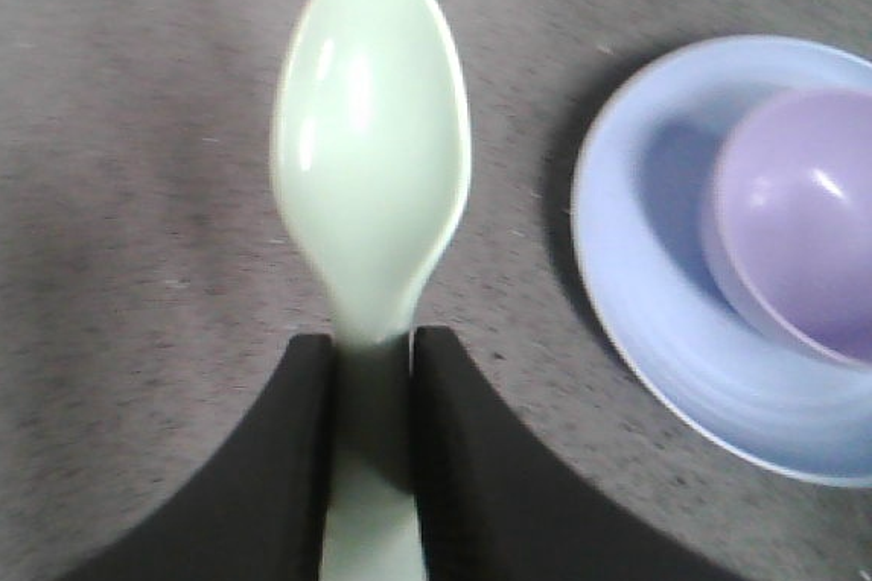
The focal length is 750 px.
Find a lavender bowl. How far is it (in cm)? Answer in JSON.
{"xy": [789, 193], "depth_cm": 37.9}
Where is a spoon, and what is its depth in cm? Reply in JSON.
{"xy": [370, 137], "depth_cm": 15.1}
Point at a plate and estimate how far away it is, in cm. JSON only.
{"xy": [789, 411], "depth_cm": 34.3}
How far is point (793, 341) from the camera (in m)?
0.319
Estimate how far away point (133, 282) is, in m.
0.361
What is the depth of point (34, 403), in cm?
33.8
